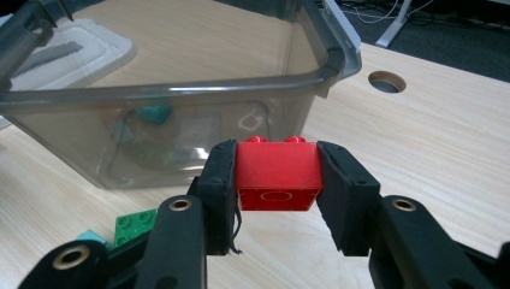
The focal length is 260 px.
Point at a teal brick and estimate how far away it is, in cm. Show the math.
Location: (152, 114)
Endpoints: (135, 114), (168, 114)
Size in pixels = 168 - 135 = 33 px
True size ≈ 2.1 cm
Distance = focal length × true size / size in pixels = 260 × 2.1 / 33 = 16.5 cm
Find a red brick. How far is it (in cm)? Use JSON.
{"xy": [277, 175], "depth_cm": 9.5}
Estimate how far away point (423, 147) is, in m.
0.285
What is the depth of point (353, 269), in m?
0.206
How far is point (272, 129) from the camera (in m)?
0.193
